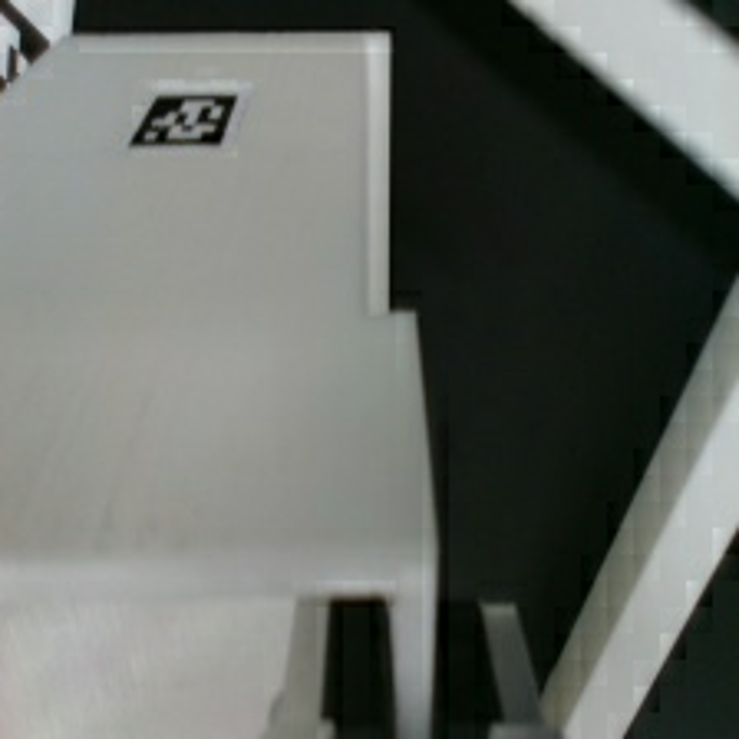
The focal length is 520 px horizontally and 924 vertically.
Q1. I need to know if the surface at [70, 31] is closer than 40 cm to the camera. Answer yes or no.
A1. Yes.

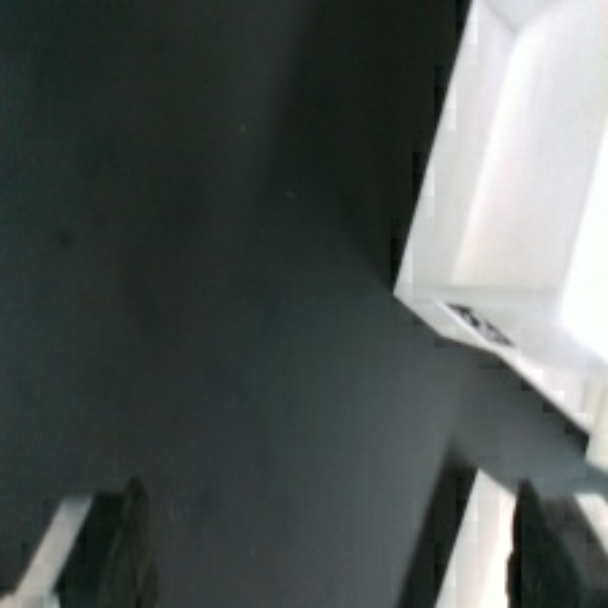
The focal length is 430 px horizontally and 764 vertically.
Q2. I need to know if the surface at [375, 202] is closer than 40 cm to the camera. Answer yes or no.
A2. Yes.

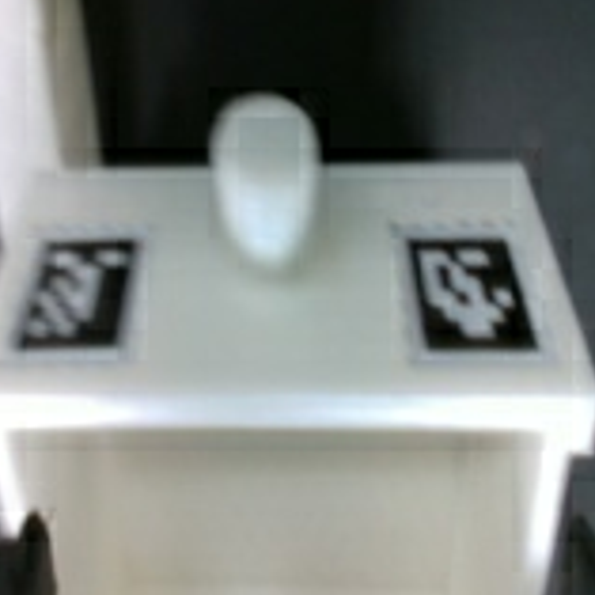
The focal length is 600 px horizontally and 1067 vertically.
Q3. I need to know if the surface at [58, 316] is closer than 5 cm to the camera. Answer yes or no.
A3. No.

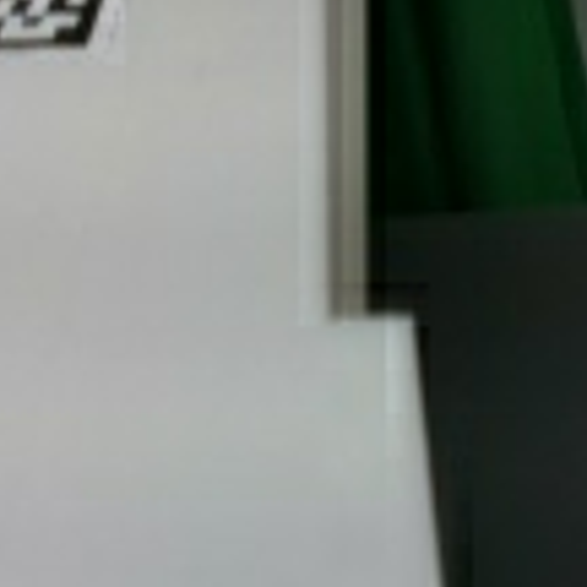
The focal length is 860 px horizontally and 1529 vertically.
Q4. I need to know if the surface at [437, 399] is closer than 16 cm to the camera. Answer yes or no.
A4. No.

